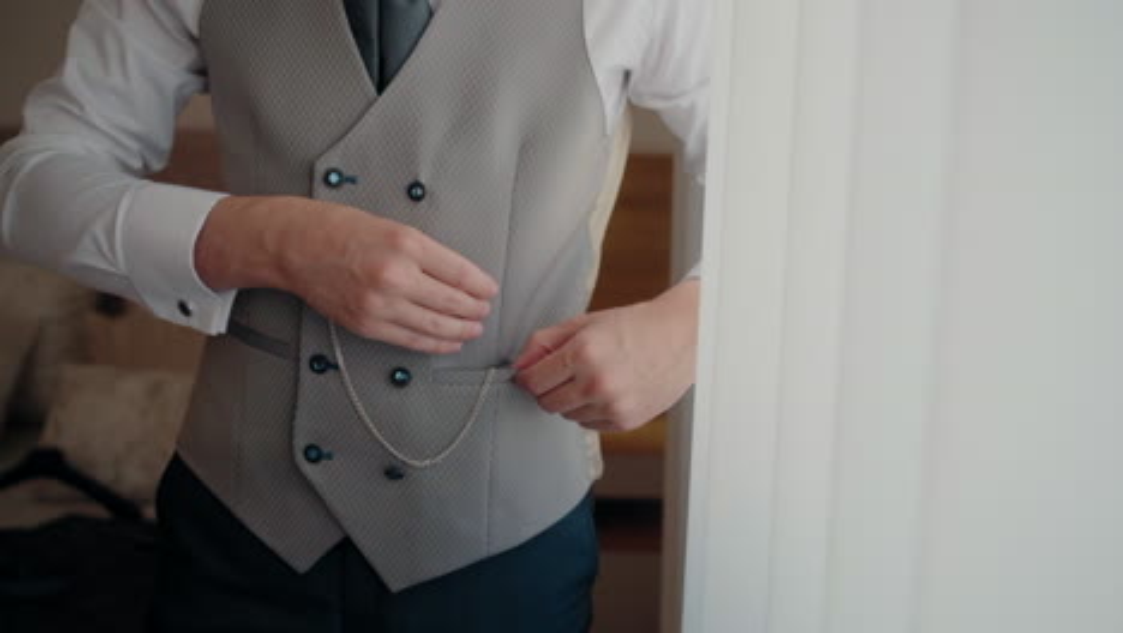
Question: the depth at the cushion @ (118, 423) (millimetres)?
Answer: 2644 mm.

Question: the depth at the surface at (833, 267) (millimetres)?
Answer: 885 mm.

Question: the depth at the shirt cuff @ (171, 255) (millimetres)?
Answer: 1192 mm.

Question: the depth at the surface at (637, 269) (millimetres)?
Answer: 2781 mm.

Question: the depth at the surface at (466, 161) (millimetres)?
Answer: 1197 mm.

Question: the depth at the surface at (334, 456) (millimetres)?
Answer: 1223 mm.

